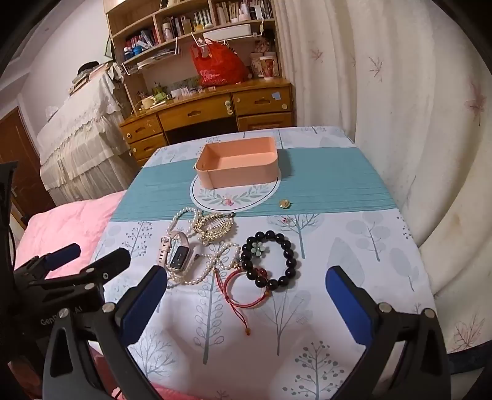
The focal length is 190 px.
Judging from the image, how far is the jewelry near (255, 274) from the pink tray near (219, 170)?
A) 79.6 cm
B) 21.8 cm
C) 152.0 cm
D) 41.7 cm
B)
I need the width of the jewelry near (255, 274).
A) 3.9 cm
B) 7.5 cm
B)
If I drew a straight line from the red bag near (223, 67) to the tree-print cloth near (193, 347), how long would it be?
A) 63.5 cm
B) 31.5 cm
C) 127.9 cm
C)
